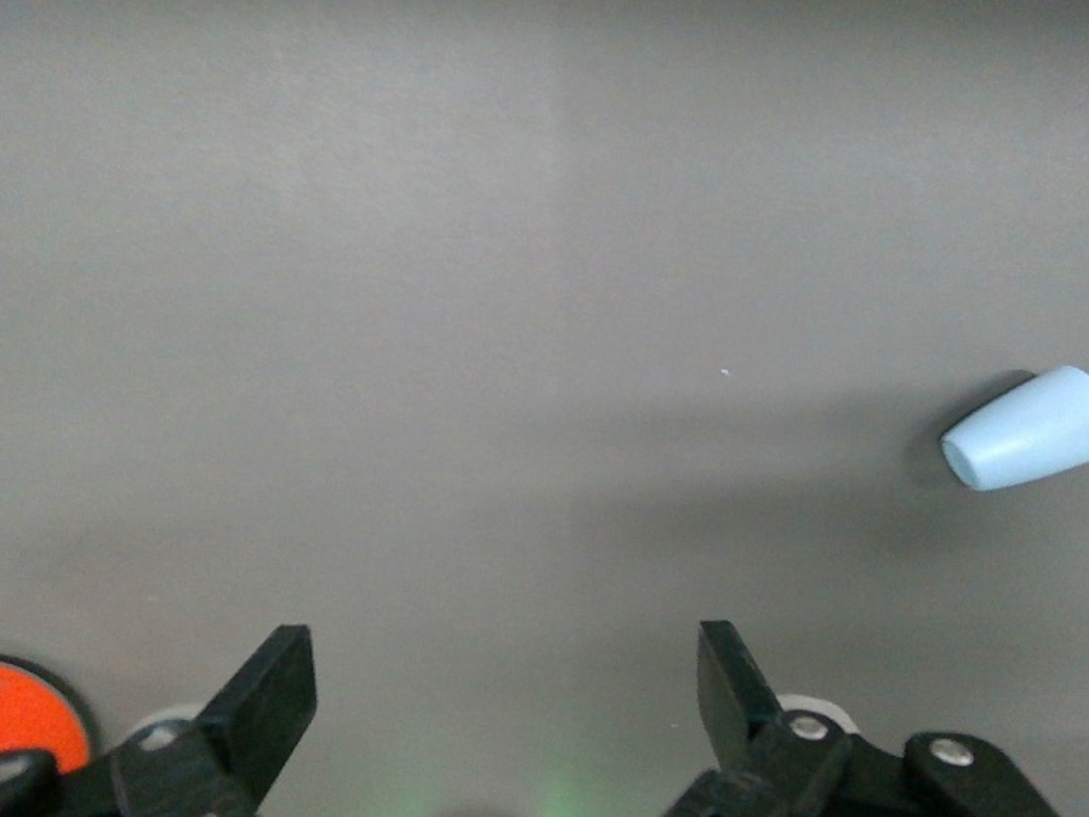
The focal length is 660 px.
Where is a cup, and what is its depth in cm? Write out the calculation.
Location: (1021, 431)
Opposite edges: (1007, 392), (1034, 480)
Size in the image = sqrt((1034 - 1007)^2 + (480 - 392)^2) = 92 px
Actual size ≈ 7.2 cm
Depth = focal length * actual size / size in the image = 660 * 7.2 / 92 = 51.7 cm
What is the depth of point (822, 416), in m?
0.57
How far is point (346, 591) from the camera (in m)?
0.59
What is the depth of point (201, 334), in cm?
53.6
